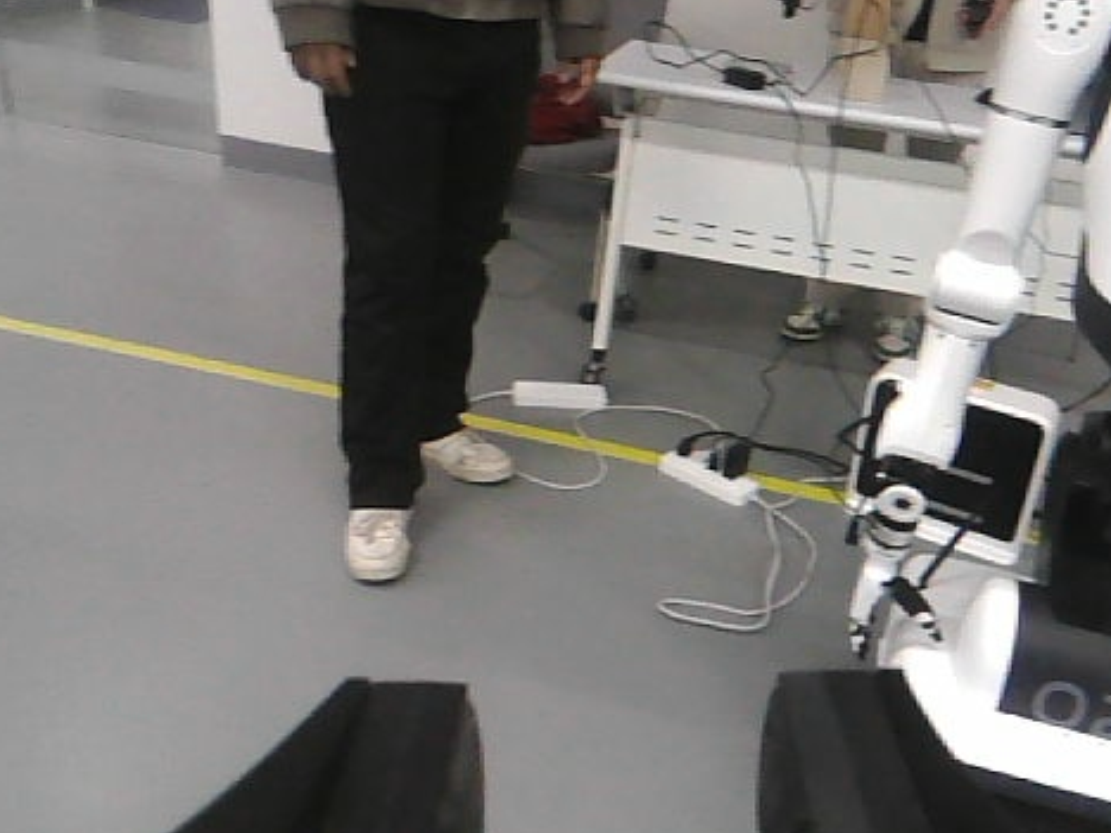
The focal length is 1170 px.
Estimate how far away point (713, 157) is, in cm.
270.8
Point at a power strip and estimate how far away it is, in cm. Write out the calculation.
Pixel: (687, 468)
Endpoints: (662, 461), (753, 495)
Span in pixels = sqrt((753 - 662)^2 + (495 - 461)^2) = 97 px
Actual span ≈ 21.4 cm
Distance = focal length * actual span / span in pixels = 1170 * 21.4 / 97 = 258.1 cm
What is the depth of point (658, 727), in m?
1.788
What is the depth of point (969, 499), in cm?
235.2
